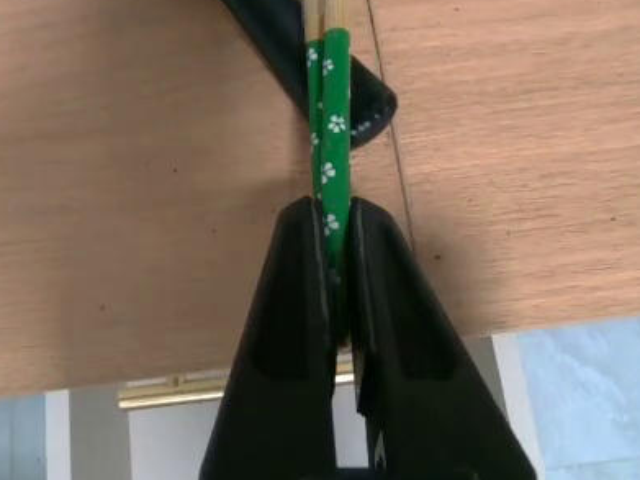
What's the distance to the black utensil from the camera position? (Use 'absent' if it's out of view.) 14.5 cm
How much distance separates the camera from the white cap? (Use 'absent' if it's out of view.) absent
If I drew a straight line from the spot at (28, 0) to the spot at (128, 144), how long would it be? 5.7 cm
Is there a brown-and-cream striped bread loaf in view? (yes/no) no
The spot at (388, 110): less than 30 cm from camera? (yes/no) yes
